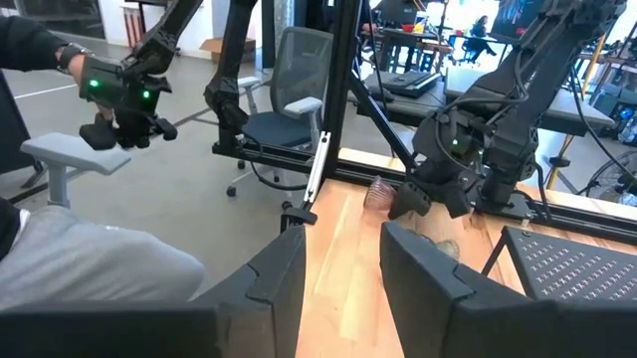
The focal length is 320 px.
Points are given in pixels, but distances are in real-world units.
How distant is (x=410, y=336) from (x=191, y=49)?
652.2cm

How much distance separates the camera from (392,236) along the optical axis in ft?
0.309

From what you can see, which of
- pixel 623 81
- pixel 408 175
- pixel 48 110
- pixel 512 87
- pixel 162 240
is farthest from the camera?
pixel 623 81

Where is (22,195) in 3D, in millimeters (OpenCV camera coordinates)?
(-1800, 86, 1958)

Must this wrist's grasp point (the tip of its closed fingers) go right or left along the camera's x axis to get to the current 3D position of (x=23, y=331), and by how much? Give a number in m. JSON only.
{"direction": "left", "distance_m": 0.042}

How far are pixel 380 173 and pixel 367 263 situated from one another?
0.293 metres

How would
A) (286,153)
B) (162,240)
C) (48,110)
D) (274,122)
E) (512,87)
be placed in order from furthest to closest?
(48,110) → (274,122) → (162,240) → (286,153) → (512,87)

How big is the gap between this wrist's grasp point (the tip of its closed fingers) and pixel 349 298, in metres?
0.364

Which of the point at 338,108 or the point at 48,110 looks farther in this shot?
the point at 48,110

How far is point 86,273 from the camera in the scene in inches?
21.79

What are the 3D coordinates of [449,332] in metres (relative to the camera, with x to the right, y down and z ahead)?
(0.027, 0.030, 0.064)

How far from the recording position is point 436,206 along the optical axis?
2.247 feet

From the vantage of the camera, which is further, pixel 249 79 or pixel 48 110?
pixel 48 110

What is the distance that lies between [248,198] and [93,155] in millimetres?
1375

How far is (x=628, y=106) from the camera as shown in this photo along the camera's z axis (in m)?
3.962

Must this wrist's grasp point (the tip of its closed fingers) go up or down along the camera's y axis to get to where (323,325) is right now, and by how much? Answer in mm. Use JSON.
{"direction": "down", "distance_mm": 161}

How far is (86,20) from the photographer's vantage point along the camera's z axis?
5.447 meters

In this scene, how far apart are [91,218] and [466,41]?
4219mm

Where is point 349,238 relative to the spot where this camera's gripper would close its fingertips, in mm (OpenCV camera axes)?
(48, 80, 450)

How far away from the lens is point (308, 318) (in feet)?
1.331

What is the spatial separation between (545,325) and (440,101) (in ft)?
4.117

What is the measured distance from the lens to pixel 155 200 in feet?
6.655

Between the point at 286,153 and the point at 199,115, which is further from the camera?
the point at 199,115

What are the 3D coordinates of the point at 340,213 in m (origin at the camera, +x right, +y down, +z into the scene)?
(0.048, 0.062, 0.625)

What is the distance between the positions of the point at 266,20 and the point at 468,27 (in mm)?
2820

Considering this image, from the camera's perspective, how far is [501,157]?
61.7cm

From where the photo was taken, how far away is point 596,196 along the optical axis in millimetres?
2368
